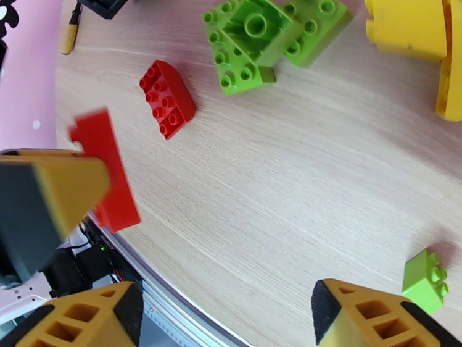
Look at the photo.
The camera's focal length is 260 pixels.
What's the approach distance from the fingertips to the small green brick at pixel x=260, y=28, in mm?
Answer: 87 mm
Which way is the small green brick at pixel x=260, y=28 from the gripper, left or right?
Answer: right
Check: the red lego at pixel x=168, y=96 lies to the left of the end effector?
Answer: yes
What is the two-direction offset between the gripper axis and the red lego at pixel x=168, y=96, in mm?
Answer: left: 48 mm, then up: 43 mm
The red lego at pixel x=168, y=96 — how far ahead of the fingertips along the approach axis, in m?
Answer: 0.150 m
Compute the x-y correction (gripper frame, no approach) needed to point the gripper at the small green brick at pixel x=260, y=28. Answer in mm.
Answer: right: 17 mm, then up: 94 mm
